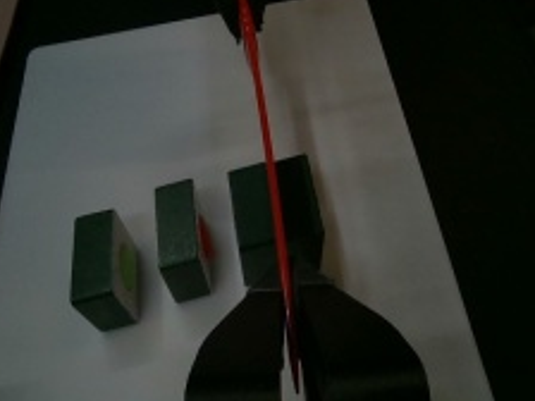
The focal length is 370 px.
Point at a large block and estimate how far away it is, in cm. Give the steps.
Pixel: (106, 258)
Endpoints: (72, 270), (137, 270)
Span in the image = 137 - 72 = 65 px
Physical span ≈ 3.1 cm
Depth = focal length * physical span / span in the image = 370 * 3.1 / 65 = 17.6 cm
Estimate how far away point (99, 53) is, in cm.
25.3
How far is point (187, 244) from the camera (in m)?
0.161
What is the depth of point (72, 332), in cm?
18.2
